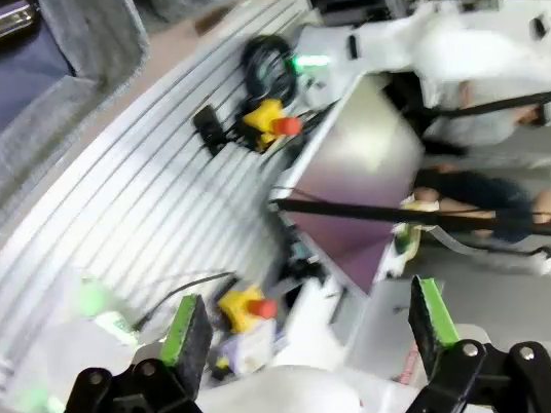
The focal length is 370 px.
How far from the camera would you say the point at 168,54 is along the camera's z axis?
1.291ft

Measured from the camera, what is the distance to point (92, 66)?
0.986 feet

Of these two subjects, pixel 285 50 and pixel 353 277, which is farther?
pixel 353 277

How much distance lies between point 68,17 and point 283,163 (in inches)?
24.44

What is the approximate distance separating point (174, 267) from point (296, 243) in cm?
32.8

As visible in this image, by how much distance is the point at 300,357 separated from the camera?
792mm

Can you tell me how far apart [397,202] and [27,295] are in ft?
3.216

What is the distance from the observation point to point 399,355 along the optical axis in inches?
35.35

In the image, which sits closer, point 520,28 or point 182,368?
point 182,368

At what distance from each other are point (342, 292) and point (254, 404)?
701 mm

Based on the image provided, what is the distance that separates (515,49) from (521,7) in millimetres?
2503

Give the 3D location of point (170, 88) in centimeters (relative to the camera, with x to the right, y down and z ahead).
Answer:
(-17.3, -19.0, 57.0)

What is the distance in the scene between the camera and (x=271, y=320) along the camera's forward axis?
0.721m

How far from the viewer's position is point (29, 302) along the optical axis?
0.400 meters

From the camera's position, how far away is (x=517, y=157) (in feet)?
9.575

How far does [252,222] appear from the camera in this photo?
0.780 metres

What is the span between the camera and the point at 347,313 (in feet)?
3.159

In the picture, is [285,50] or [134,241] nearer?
[134,241]

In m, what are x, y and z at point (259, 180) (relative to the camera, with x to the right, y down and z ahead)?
(-0.034, -0.055, 0.786)

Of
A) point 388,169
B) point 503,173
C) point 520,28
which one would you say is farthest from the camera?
point 503,173

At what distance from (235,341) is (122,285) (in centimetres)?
26.8

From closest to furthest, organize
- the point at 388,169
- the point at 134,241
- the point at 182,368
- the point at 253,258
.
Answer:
the point at 182,368
the point at 134,241
the point at 253,258
the point at 388,169

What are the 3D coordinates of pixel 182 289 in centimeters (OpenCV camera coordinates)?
(-16.2, 14.3, 62.3)
